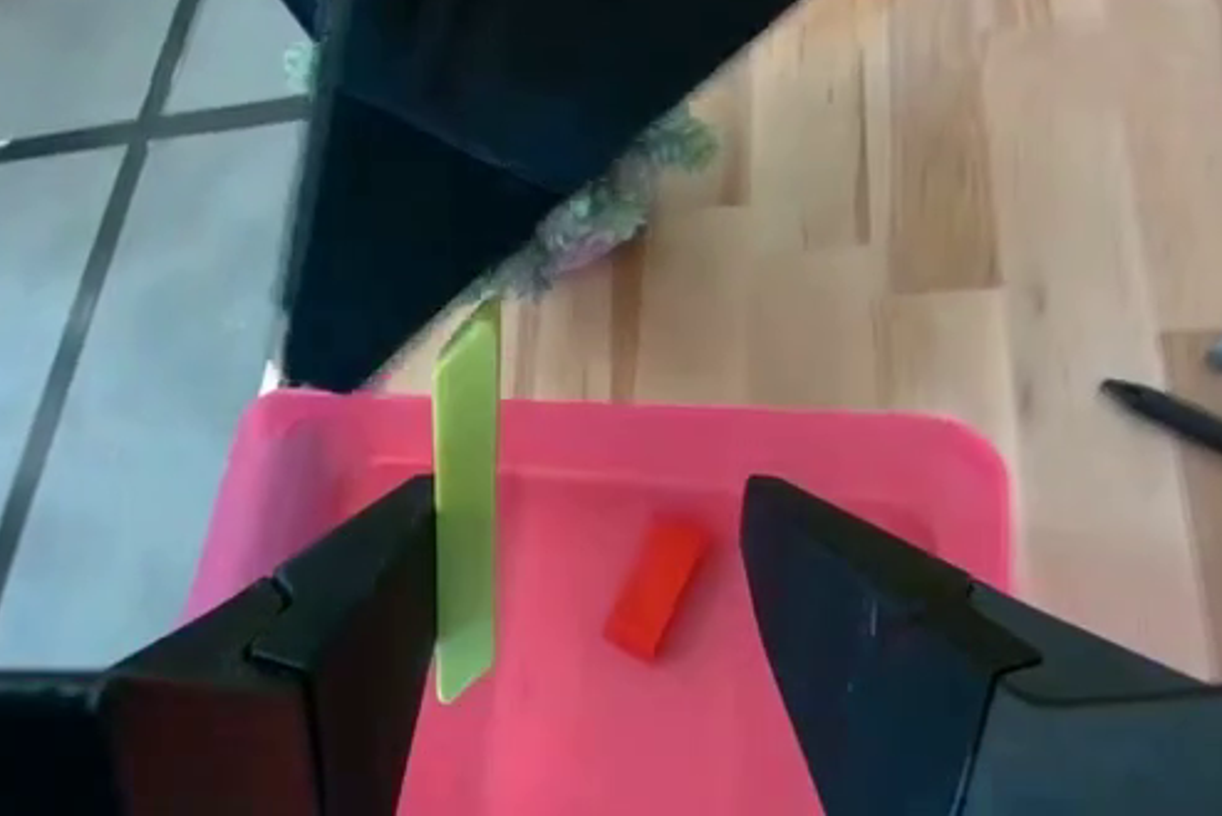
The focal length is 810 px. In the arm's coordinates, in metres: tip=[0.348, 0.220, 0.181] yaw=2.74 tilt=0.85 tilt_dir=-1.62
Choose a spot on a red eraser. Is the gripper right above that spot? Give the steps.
Red eraser: pixel (675, 541)
Going straight down, the gripper lands at: (777, 654)
Offset right in the image ≈ -0.029 m
Offset up in the image ≈ 0.039 m
Image right, in the arm's axes = (cos(yaw), sin(yaw)) = (cos(2.74), sin(2.74)) = (-0.920, 0.391)
Image up, in the arm's axes = (-sin(yaw), cos(yaw)) = (-0.391, -0.920)
Move = offset right · image right + offset up · image up = -0.029 · (-0.920, 0.391) + 0.039 · (-0.391, -0.920) = (0.011, -0.047) m
Target = tip + move = (0.348, 0.220) + (0.011, -0.047) = (0.359, 0.173) m
Distance to move = √(0.011² + (-0.047)²) = 0.048 m
Lined up (within 0.02 m)? 0.048 ≥ 0.02, so no
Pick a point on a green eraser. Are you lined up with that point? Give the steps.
Green eraser: pixel (472, 353)
Going straight down, the gripper lands at: (777, 654)
Offset right in the image ≈ -0.008 m
Offset up in the image ≈ 0.013 m
Image right, in the arm's axes = (cos(yaw), sin(yaw)) = (cos(2.74), sin(2.74)) = (-0.920, 0.391)
Image up, in the arm's axes = (-sin(yaw), cos(yaw)) = (-0.391, -0.920)
Move = offset right · image right + offset up · image up = -0.008 · (-0.920, 0.391) + 0.013 · (-0.391, -0.920) = (0.002, -0.015) m
Target = tip + move = (0.348, 0.220) + (0.002, -0.015) = (0.350, 0.205) m
Distance to move = √(0.002² + (-0.015)²) = 0.015 m
Lined up (within 0.02 m)? 0.015 < 0.02, so yes
